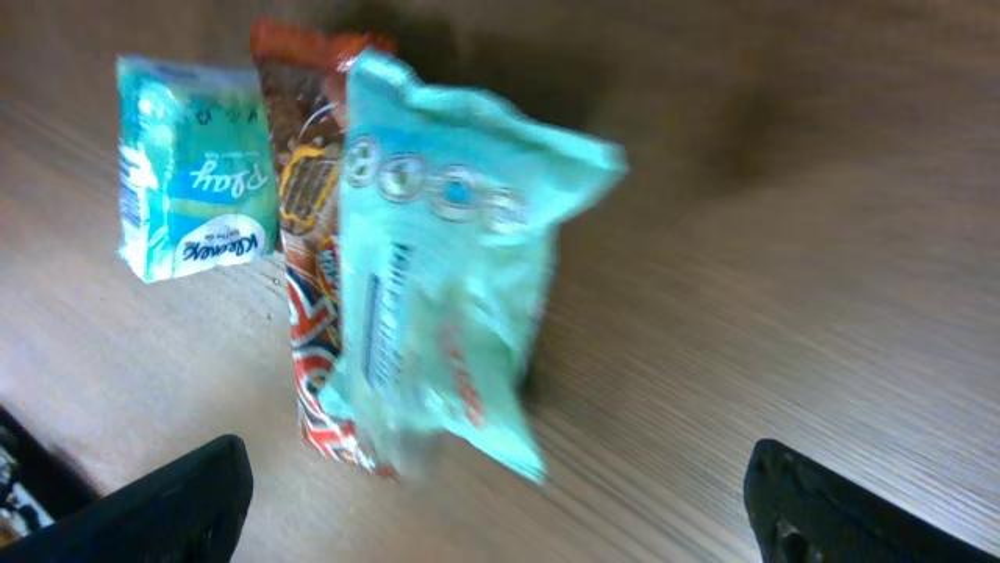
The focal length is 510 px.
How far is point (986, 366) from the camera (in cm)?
11.8
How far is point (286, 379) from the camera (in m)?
0.252
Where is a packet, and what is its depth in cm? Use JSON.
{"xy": [199, 194], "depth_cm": 17.7}
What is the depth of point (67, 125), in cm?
28.3
